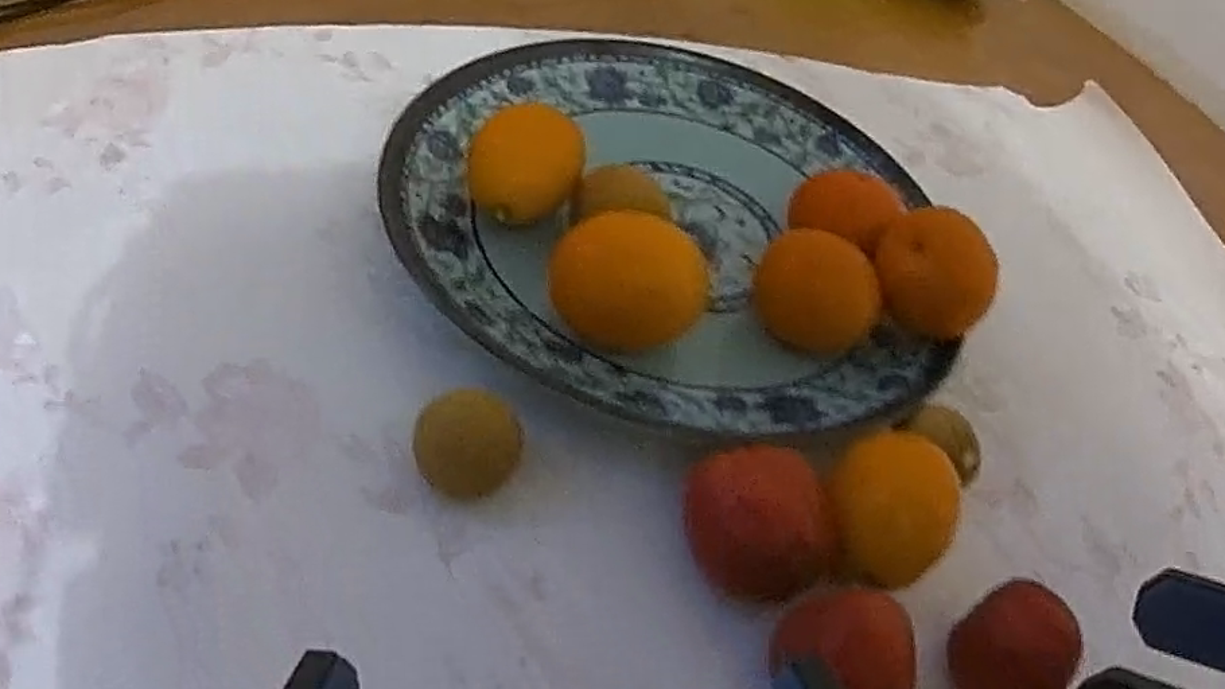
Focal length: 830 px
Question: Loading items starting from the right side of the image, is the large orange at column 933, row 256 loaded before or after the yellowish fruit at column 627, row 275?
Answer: before

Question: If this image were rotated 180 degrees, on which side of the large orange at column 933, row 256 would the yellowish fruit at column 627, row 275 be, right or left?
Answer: right

